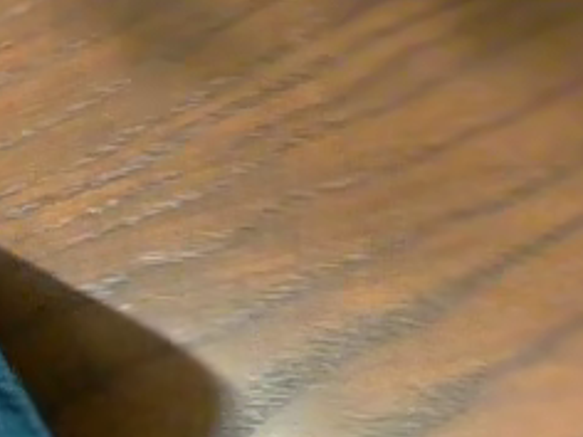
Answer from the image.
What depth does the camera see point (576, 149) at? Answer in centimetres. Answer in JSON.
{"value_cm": 16.9}
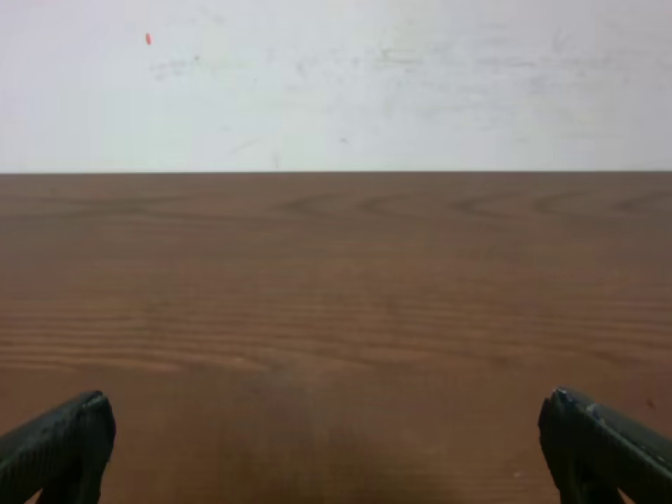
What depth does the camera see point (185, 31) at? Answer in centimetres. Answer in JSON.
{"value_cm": 52.2}
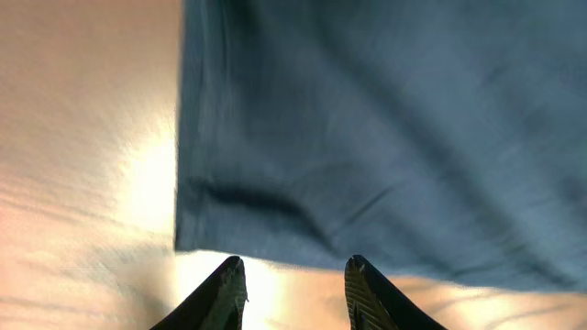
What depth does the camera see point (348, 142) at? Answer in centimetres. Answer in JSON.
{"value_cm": 21.3}
